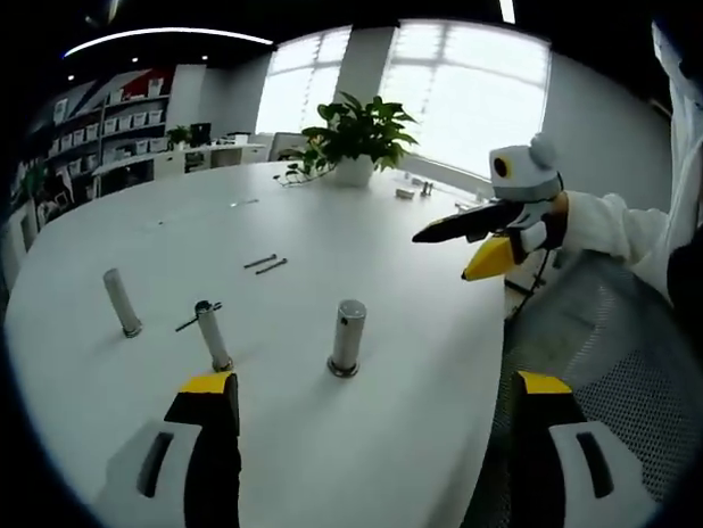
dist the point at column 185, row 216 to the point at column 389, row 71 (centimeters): 276
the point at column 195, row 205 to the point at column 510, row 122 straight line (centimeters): 253
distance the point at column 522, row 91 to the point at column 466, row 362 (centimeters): 265
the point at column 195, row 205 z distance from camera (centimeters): 48
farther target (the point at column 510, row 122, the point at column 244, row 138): point at column 244, row 138
